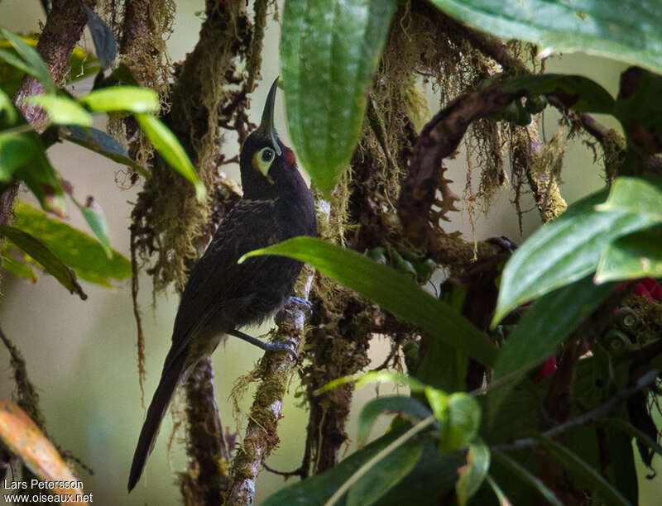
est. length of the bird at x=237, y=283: 245 millimetres.
